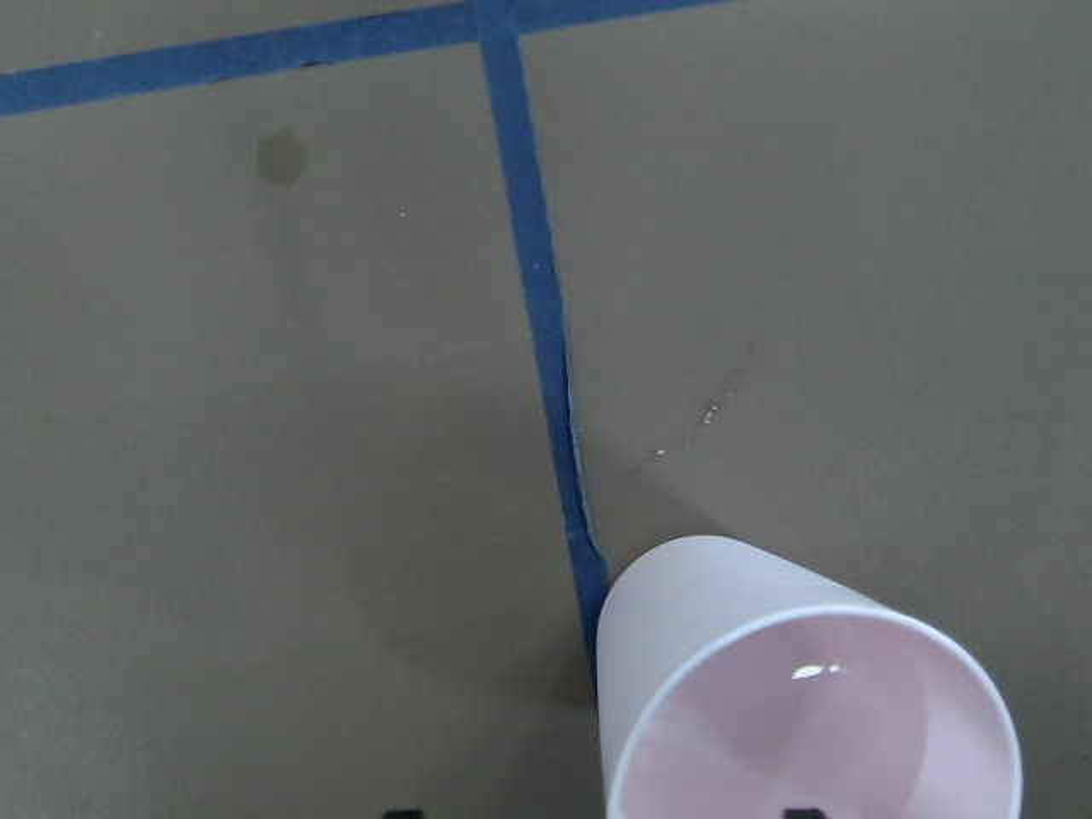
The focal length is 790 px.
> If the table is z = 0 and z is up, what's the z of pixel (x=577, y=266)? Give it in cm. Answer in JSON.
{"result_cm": 0.0}
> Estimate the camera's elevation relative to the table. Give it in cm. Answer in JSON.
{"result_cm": 21.4}
